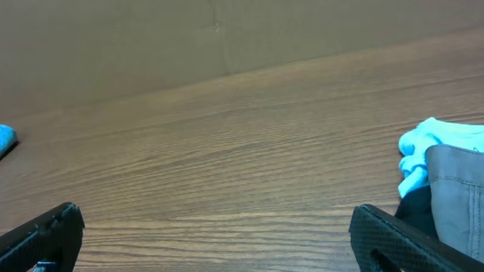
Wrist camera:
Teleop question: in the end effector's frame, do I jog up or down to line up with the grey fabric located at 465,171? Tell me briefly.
The gripper should go down.
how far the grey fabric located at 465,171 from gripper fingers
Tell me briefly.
The gap is 251 mm.
